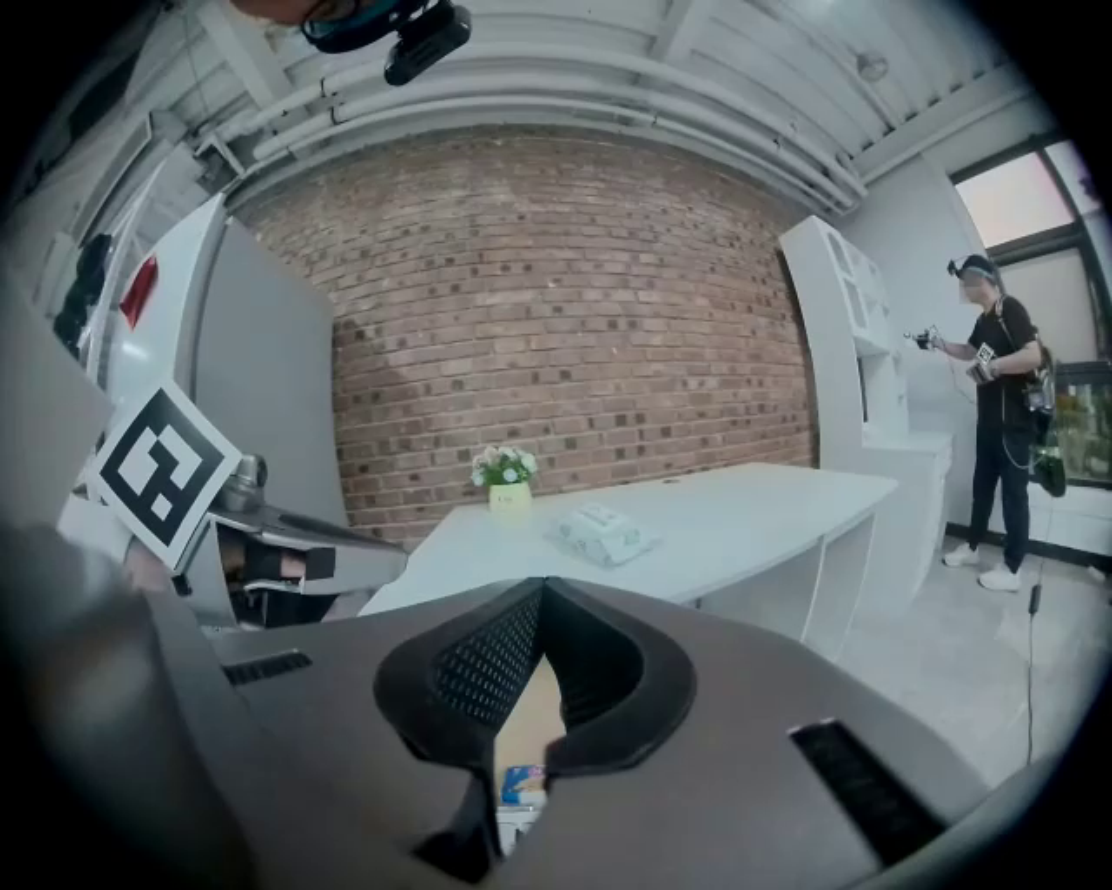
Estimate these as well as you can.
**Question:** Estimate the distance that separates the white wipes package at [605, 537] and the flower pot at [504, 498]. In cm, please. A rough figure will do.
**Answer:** Around 40 cm

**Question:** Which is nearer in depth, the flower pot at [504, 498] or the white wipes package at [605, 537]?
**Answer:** The white wipes package

